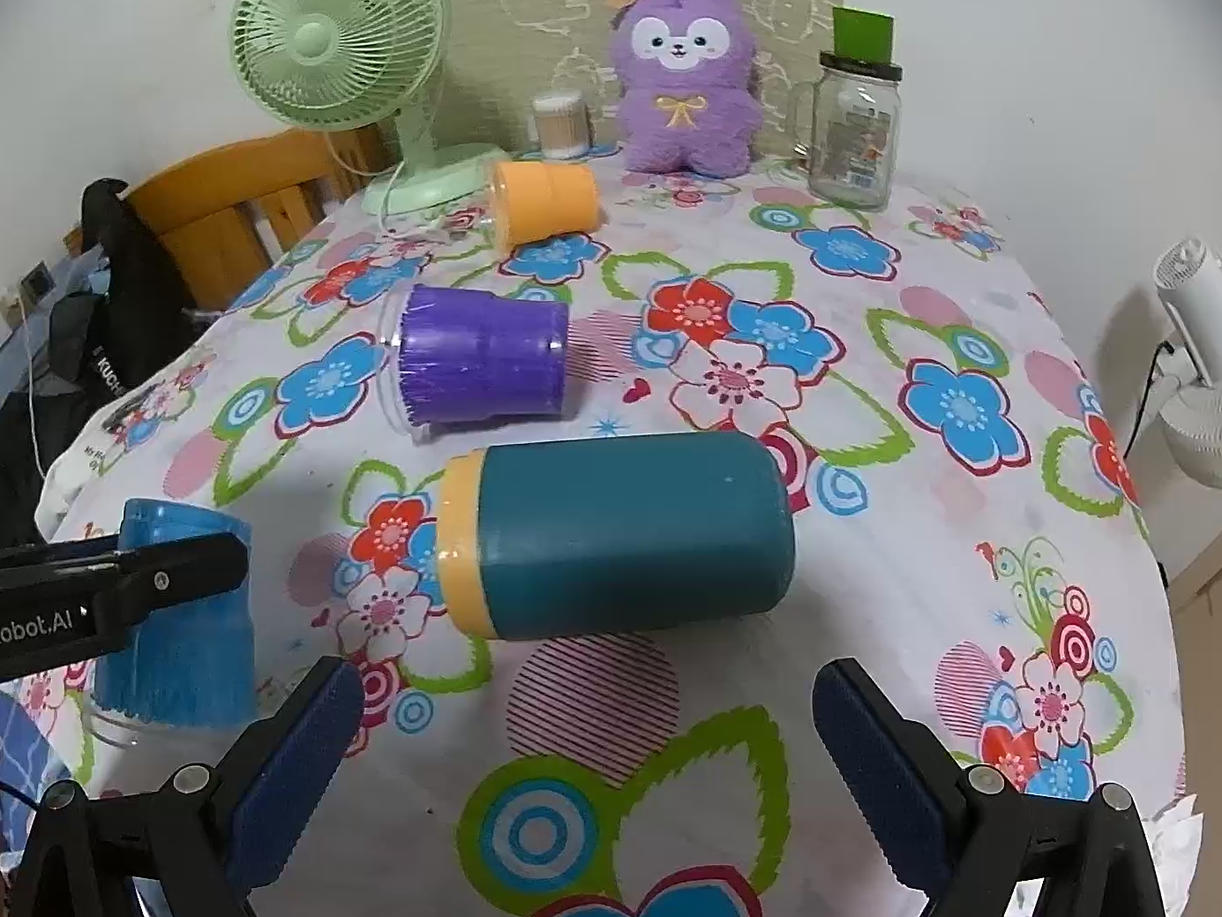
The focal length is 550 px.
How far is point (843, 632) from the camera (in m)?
0.180
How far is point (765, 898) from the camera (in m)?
0.131
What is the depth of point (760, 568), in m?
0.156
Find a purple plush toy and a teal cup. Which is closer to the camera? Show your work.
Purple plush toy: at (685, 77), depth ~ 36.8 cm
Teal cup: at (618, 536), depth ~ 15.6 cm
Depths: 15.6 < 36.8
Closer: teal cup
